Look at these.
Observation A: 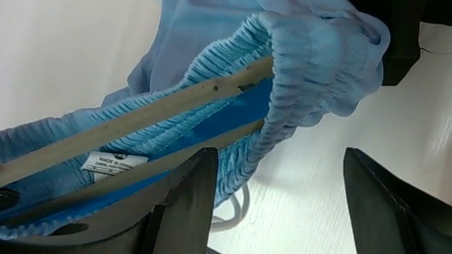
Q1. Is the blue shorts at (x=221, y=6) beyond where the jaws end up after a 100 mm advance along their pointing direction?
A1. yes

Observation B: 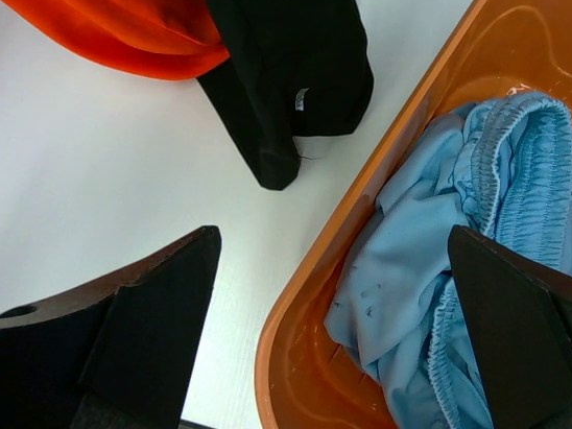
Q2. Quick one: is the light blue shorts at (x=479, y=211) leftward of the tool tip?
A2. no

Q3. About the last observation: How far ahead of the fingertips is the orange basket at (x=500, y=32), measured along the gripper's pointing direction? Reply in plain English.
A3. Ignoring sideways offset, the orange basket at (x=500, y=32) is ahead of the fingertips along the gripper's axis by 234 mm.

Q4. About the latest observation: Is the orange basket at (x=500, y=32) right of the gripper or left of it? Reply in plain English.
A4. To center on the orange basket at (x=500, y=32), the arm must translate right.

